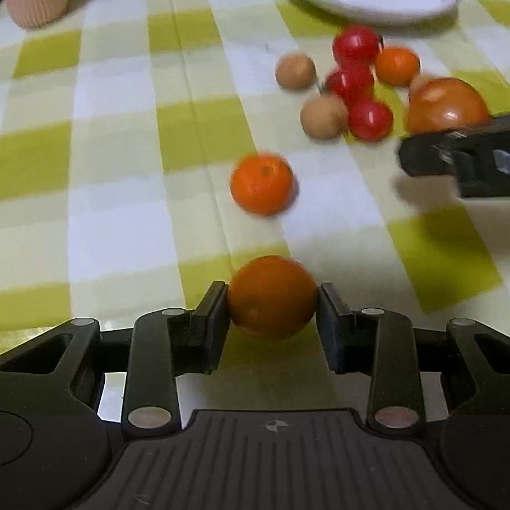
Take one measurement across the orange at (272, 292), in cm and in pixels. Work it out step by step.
Physical size ≈ 3.0 cm
Opposite edges: (264, 337), (280, 256)
Size in the image = sqrt((280 - 264)^2 + (337 - 256)^2) = 83 px
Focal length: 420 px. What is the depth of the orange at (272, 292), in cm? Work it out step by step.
Depth = focal length * physical size / size in the image = 420 * 3.0 / 83 = 15.2 cm
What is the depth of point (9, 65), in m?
0.277
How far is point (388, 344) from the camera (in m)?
0.088
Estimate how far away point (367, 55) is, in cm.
28.9
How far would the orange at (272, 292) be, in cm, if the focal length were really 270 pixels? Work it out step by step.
Depth = focal length * physical size / size in the image = 270 * 3.0 / 83 = 9.8 cm
